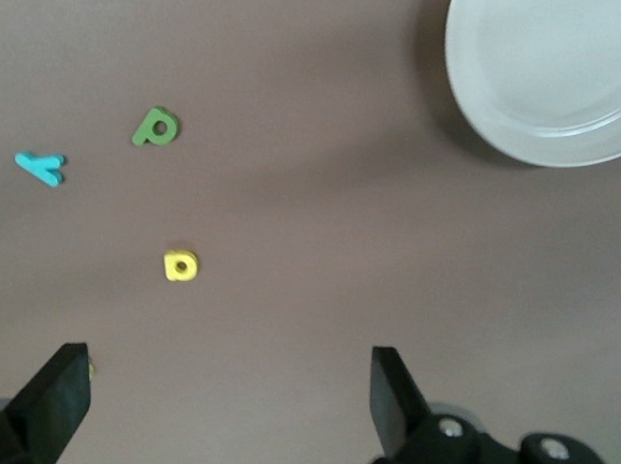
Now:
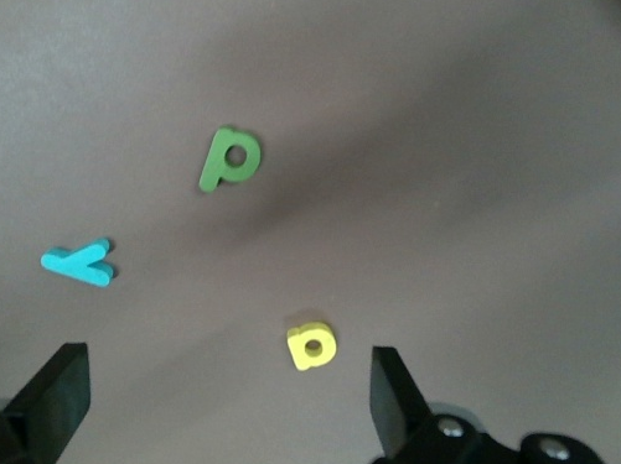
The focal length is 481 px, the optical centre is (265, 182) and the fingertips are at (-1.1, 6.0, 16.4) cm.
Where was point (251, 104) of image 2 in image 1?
[179, 97]
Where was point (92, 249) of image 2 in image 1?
[51, 159]
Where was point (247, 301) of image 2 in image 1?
[144, 224]
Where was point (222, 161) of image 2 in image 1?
[150, 128]
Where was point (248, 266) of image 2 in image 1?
[151, 201]
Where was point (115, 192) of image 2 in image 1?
[77, 127]
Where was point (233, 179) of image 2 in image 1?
[155, 142]
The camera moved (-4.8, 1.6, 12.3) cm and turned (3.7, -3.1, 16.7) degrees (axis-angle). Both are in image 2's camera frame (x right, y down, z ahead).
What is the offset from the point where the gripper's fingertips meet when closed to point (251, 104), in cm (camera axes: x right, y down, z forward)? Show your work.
Match in image 1: (179, 97)
Lens distortion: small
Corrected for the turn = (179, 97) rotated by (-3.7, 3.1, -16.7) degrees = (190, 153)
Disparity in x = 190 - 251 = -61 px
Pixels from centre = 190 - 265 = -75 px
Depth = (focal length * move right - pixels from centre * move ahead) / disparity = (481 * (-4.8) - (-75) * 12.3) / (-61) = (-2308.8 - (-922.5)) / (-61) = -1386.3 / (-61) = 22.7 cm
Right of the camera = (x - centre x) * depth / focal length = (251 - 265) * 22.7 / 481 = -0.7 cm
Down from the camera = (y - centre y) * depth / focal length = (104 - 182) * 22.7 / 481 = -3.7 cm
Offset = (right, down, depth) - fingertips = (-0.7, -3.7, 22.7) - (-1.1, 6.0, 16.4) = (0.4, -9.7, 6.3) cm
Between the fingers? no
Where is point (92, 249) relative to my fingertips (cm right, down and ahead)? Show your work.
Match in image 1: (51, 159)
Lens distortion: small
Corrected for the turn = (51, 159) rotated by (-3.7, 3.1, -16.7) degrees = (87, 247)
Disparity in x = 87 - 92 = -5 px, too small to triangulate
Estimated depth: about 23.8 cm
Right of the camera = (x - centre x) * depth / focal length = (92 - 265) * 23.8 / 481 = -8.6 cm
Down from the camera = (y - centre y) * depth / focal length = (249 - 182) * 23.8 / 481 = 3.3 cm
Offset = (right, down, depth) - fingertips = (-8.6, 3.3, 23.8) - (-1.1, 6.0, 16.4) = (-7.5, -2.7, 7.4) cm
Between the fingers? no
